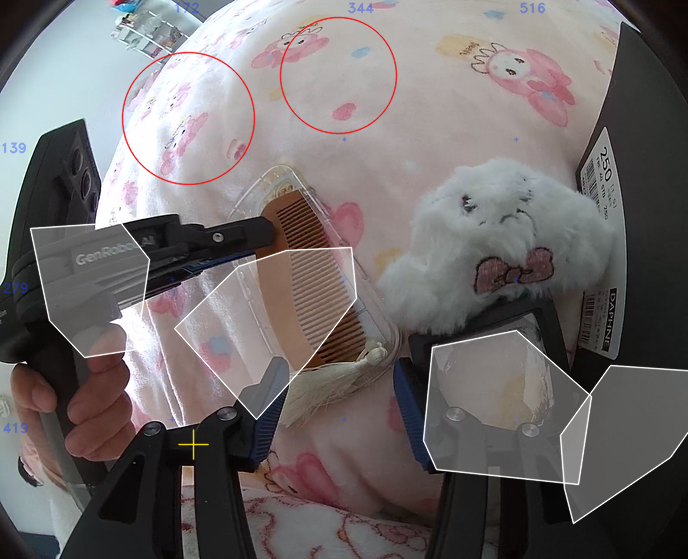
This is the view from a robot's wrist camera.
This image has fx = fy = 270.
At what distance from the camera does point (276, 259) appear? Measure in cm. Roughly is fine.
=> 15 cm.
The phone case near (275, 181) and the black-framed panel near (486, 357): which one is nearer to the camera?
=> The black-framed panel.
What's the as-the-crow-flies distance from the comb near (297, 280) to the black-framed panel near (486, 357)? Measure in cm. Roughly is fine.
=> 10 cm.
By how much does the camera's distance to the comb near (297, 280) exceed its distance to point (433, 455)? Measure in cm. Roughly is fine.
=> 8 cm.
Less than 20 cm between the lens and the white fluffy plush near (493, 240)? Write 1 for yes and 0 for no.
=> 1
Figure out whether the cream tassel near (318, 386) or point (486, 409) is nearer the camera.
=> Point (486, 409).
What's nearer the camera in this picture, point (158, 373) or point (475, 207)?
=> Point (475, 207).
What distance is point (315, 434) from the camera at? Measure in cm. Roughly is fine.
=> 13 cm.
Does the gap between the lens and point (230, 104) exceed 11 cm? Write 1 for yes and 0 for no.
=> 1
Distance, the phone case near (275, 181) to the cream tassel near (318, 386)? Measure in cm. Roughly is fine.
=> 13 cm.
